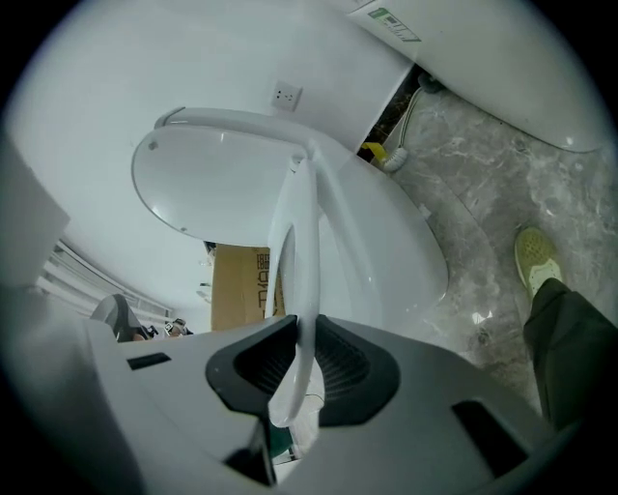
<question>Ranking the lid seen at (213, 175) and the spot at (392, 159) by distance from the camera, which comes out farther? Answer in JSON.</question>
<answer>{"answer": "spot at (392, 159)"}</answer>
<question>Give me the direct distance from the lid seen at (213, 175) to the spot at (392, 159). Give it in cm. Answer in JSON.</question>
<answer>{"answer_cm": 60.7}</answer>
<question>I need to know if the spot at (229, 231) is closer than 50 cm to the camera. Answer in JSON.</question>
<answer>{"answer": true}</answer>
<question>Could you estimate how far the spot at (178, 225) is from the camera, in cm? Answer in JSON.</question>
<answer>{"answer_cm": 36.6}</answer>
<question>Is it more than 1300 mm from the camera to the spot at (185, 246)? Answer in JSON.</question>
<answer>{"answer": false}</answer>
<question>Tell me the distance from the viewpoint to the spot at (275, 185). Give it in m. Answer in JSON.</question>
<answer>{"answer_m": 0.310}</answer>
